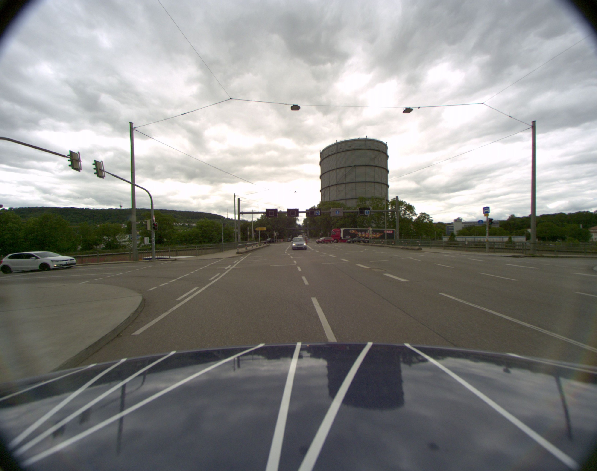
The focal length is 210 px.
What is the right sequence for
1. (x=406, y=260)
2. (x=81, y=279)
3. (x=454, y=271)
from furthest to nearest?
(x=406, y=260) → (x=81, y=279) → (x=454, y=271)

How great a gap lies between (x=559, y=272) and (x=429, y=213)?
188 ft

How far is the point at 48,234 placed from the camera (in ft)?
186

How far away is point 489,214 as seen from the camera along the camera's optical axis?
1886 cm

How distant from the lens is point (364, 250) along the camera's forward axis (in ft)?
79.1

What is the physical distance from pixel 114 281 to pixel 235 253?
43.8 ft

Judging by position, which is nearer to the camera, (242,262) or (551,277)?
(551,277)

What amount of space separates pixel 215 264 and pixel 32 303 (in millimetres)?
9137

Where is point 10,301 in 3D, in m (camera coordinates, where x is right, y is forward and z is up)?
(-8.18, 5.93, -1.80)

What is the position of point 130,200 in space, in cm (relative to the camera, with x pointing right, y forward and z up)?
(-1399, 1736, 306)

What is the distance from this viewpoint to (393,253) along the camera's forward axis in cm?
1946

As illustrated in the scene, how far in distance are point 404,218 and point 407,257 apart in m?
50.0

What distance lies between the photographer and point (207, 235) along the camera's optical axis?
213 ft

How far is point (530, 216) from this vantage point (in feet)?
61.1

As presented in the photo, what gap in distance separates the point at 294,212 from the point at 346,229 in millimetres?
26633

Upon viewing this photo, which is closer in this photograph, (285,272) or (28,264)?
(285,272)

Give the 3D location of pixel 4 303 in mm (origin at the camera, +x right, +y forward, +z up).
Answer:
(-8020, 5701, -1781)

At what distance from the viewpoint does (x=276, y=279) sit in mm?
8515

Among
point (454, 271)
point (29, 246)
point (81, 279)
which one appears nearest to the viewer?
point (454, 271)

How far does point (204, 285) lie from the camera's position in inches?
313

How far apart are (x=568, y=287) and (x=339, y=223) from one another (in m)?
57.4

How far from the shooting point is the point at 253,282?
8.13m
